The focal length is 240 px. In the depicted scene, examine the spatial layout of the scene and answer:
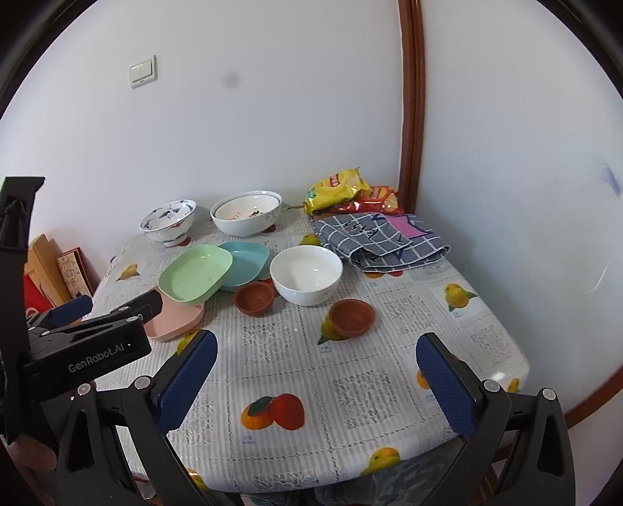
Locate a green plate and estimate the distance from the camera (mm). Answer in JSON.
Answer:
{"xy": [196, 274], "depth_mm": 429}

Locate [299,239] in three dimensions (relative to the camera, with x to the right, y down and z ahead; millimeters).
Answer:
(-40, -63, 575)

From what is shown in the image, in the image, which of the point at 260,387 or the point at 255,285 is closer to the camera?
the point at 260,387

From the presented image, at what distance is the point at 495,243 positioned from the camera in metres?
0.461

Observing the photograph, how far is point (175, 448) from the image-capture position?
0.204 m

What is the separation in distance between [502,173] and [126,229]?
1.108 metres

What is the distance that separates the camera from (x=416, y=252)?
1.577ft

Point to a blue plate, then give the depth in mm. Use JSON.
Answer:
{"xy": [247, 259], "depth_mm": 507}

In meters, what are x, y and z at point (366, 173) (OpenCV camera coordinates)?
(0.166, -0.306, 0.745)

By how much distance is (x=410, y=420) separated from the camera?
24.5cm

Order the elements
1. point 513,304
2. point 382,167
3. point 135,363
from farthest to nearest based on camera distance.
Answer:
point 382,167
point 513,304
point 135,363

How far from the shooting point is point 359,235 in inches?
20.87

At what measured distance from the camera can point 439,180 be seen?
0.624 meters

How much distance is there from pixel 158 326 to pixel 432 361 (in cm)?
44.2

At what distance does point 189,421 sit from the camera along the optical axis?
0.240 meters

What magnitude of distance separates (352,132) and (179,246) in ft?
1.997

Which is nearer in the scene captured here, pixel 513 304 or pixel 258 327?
pixel 258 327

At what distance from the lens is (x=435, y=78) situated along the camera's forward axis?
47.7 cm

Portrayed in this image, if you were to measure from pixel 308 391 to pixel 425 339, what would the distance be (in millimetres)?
237

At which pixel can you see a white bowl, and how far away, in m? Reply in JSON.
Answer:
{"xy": [307, 274], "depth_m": 0.448}

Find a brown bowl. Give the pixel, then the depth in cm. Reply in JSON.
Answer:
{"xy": [351, 316], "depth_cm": 37.1}

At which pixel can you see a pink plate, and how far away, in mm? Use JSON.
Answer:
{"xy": [177, 317], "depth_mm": 378}
